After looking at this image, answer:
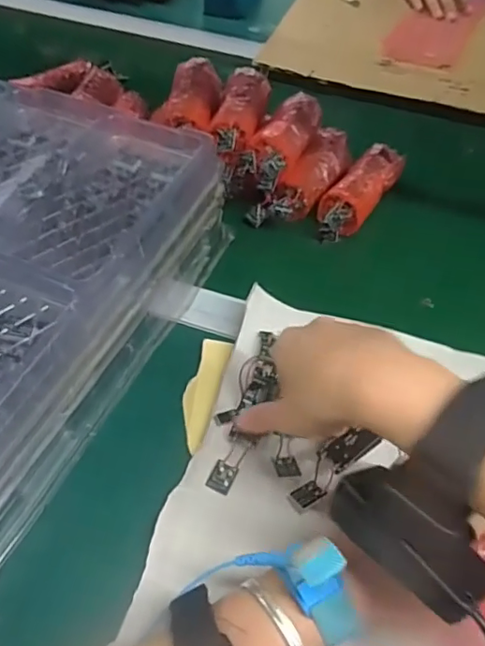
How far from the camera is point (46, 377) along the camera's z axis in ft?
1.052

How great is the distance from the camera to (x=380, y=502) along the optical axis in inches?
8.99

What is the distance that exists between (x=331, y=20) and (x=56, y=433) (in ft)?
2.332

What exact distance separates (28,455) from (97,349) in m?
0.079

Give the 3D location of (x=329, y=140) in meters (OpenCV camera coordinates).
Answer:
(0.085, -0.178, 0.560)

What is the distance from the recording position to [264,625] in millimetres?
247

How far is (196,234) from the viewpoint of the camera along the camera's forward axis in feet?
1.474

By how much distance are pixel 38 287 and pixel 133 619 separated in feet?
0.705

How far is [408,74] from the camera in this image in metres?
0.723

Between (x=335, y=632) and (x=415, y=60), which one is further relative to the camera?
(x=415, y=60)

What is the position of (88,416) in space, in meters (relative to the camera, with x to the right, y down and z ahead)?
(-0.105, 0.064, 0.369)

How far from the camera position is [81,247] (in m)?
0.395

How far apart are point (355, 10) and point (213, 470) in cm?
75.0

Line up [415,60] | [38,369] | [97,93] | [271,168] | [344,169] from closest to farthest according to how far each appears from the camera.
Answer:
[38,369]
[271,168]
[344,169]
[97,93]
[415,60]

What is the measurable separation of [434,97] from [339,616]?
616 millimetres

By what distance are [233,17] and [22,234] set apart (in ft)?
1.880

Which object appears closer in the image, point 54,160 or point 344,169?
point 54,160

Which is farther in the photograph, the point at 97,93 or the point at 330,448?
the point at 97,93

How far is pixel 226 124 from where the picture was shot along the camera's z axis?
51.5 centimetres

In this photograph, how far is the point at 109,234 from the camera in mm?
407

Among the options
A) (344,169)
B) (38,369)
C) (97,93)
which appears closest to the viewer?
(38,369)

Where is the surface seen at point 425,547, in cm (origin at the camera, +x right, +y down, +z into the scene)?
(7.3, 9.0, 21.5)

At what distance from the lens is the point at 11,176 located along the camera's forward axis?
17.51 inches
